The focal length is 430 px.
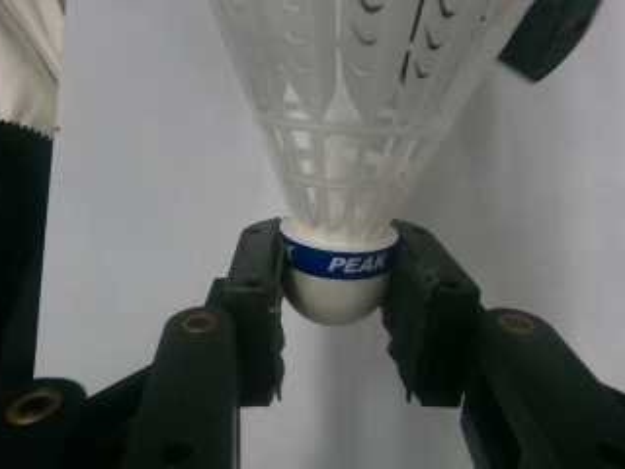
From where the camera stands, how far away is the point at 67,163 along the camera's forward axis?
18.3 centimetres

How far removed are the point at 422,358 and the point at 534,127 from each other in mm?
167

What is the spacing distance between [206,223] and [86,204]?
0.175 feet

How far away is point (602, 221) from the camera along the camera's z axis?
7.78 inches

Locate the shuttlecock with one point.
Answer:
[346, 196]

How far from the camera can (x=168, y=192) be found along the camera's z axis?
184 millimetres

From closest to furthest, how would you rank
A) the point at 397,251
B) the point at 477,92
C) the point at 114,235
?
1. the point at 397,251
2. the point at 114,235
3. the point at 477,92

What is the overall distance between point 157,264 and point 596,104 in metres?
0.215

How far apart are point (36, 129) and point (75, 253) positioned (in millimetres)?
82

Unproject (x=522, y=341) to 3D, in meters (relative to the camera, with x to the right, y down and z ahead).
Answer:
(0.032, 0.016, 0.067)

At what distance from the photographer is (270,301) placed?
0.074 metres

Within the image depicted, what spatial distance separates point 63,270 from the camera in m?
0.177

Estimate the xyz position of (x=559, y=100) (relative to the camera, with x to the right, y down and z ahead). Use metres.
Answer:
(0.116, -0.063, 0.204)

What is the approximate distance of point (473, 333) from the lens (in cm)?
7.3

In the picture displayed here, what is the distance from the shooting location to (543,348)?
2.59 inches

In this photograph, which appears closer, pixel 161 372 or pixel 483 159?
pixel 161 372

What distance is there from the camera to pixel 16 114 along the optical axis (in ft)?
0.698

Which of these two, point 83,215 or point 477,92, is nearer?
point 83,215
